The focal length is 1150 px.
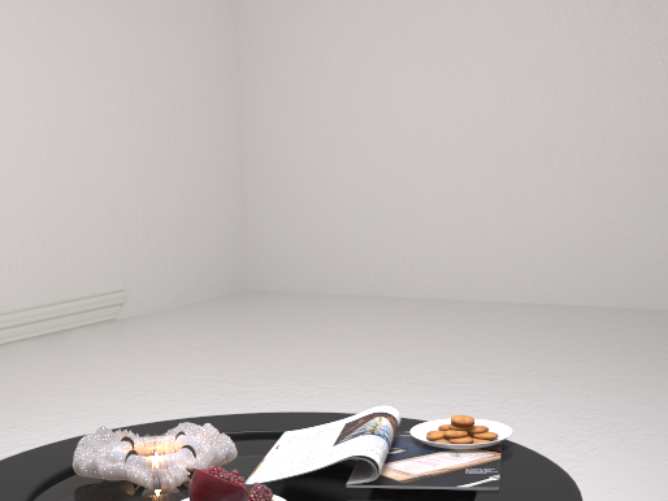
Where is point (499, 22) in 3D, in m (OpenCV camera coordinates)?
(0.93, -1.29, 6.45)

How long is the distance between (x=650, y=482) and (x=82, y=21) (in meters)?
4.08

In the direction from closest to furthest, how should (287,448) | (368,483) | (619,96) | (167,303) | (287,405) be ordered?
(368,483) < (287,448) < (287,405) < (619,96) < (167,303)

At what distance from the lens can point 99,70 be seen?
20.3 ft

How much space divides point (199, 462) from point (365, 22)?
5426mm

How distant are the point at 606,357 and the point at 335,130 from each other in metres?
2.70

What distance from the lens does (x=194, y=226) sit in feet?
22.9

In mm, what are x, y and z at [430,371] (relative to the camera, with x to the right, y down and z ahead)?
(393, 492, 4724)

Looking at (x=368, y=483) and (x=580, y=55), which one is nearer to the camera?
(x=368, y=483)

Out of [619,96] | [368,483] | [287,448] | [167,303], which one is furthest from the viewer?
[167,303]

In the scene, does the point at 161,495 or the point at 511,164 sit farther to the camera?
the point at 511,164

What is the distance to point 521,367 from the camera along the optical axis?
15.6 feet

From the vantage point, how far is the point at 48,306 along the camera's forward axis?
19.3 ft

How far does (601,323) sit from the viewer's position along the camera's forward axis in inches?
227

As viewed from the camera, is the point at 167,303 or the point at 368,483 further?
the point at 167,303

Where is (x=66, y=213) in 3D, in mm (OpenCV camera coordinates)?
(-1403, -195, 6020)

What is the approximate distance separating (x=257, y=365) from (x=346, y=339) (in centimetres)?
69

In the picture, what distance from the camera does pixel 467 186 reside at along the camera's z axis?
6652 millimetres

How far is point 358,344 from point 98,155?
188 cm

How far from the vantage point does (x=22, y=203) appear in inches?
226

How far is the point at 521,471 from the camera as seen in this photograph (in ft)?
5.71

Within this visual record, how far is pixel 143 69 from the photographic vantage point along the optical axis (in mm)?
6524

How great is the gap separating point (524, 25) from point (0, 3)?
2.82m
